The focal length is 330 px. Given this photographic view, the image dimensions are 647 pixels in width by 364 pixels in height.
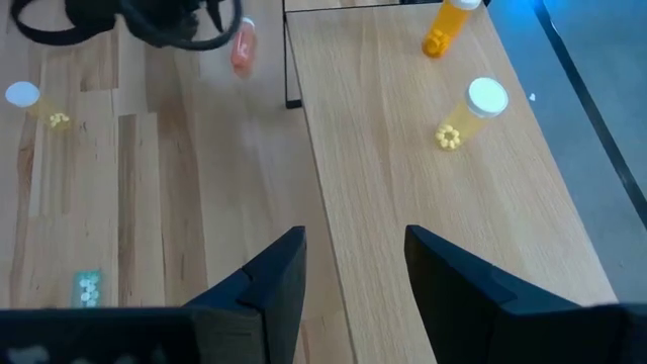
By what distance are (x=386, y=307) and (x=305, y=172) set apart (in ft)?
0.716

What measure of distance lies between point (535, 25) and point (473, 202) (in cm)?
200.4

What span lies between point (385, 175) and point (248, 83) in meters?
0.269

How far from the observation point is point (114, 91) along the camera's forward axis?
15.99 inches

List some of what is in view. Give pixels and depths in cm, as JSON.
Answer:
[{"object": "orange bottle", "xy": [446, 26], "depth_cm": 26.5}]

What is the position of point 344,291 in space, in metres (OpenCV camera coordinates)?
(0.009, 0.072, 0.217)

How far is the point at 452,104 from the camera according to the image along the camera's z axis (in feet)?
0.914

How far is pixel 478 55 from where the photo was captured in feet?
0.986

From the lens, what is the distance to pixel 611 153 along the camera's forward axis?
151.6cm

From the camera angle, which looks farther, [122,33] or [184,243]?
[122,33]

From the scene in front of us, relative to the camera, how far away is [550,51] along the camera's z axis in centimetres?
170.4

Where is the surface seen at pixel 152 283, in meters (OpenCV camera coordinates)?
(-0.185, 0.104, 0.338)

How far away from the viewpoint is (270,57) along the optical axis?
1.479ft

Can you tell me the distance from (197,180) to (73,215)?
0.436 ft

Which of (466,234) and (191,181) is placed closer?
(466,234)

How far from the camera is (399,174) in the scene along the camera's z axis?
0.251 m

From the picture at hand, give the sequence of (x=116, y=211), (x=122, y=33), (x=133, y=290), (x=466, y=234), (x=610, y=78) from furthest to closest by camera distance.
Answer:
1. (x=610, y=78)
2. (x=122, y=33)
3. (x=116, y=211)
4. (x=133, y=290)
5. (x=466, y=234)

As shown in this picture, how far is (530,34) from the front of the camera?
1729 millimetres
